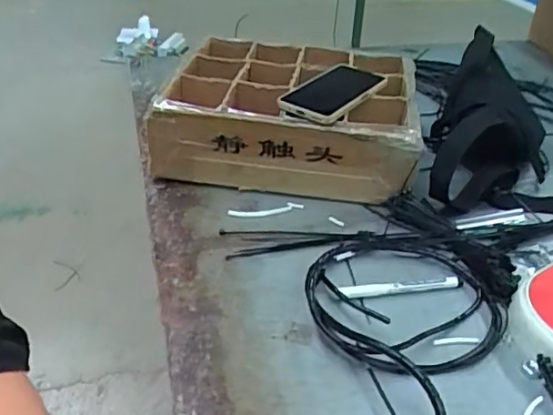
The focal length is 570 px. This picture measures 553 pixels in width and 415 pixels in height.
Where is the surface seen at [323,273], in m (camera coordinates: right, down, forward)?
(0.047, 0.066, 0.571)

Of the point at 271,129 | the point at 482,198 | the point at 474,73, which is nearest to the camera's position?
the point at 271,129

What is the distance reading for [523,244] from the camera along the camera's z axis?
2.163 ft

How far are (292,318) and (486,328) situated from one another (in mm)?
190

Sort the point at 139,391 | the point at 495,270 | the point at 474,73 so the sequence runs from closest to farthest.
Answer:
the point at 495,270, the point at 474,73, the point at 139,391

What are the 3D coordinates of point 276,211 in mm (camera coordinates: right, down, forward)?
(-1, 5, 693)

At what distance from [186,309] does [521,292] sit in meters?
0.334

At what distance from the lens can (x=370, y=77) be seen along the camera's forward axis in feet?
2.688

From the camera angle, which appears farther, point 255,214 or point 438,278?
point 255,214

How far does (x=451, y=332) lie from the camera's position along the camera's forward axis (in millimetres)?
542

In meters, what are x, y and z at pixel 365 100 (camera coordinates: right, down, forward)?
(0.115, -0.139, 0.736)

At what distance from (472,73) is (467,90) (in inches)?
2.42

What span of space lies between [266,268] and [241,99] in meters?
0.261

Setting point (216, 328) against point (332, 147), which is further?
point (332, 147)

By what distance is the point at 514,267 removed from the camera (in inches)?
23.86

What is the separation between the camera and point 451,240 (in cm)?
64.2

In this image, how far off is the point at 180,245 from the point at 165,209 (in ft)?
0.246

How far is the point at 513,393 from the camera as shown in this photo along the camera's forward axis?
1.625 ft

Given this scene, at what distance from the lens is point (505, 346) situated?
53.4cm

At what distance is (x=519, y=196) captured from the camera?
2.466 feet

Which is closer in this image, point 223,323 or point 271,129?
point 223,323

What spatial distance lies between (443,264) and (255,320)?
22.6cm

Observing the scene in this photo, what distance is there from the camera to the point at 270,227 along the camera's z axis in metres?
0.674
